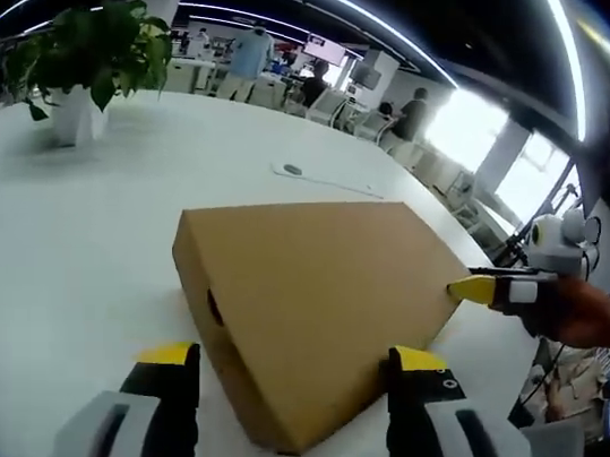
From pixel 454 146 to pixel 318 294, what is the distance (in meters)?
4.80

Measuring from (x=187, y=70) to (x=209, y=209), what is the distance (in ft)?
9.84

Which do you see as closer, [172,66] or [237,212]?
[237,212]

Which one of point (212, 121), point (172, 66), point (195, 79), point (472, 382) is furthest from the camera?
point (195, 79)

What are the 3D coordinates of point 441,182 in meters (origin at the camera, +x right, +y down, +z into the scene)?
(2.541, -0.859, 3.857)

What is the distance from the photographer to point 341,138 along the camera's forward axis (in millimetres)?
909

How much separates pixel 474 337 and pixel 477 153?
4387mm

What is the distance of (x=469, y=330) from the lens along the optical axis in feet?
1.04

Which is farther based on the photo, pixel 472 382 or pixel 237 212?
pixel 472 382

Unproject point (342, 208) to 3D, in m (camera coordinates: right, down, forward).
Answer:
(0.034, -0.018, 0.212)

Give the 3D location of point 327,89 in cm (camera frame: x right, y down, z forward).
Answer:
(24.9, -144.6, 218.8)

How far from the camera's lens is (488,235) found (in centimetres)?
168.5

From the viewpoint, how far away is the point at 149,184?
28.3cm

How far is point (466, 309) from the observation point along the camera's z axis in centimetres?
36.2

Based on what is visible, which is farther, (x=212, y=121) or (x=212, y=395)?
(x=212, y=121)

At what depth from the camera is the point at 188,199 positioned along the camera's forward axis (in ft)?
0.96

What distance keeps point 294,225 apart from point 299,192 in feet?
0.86

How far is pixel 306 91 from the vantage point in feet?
7.86

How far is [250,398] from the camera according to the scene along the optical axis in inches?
3.37

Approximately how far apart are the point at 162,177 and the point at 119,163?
0.09 metres

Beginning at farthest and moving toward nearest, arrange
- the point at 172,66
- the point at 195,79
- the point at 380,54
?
the point at 380,54 > the point at 195,79 > the point at 172,66

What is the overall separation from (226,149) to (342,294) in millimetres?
408

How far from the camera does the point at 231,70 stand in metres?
2.03
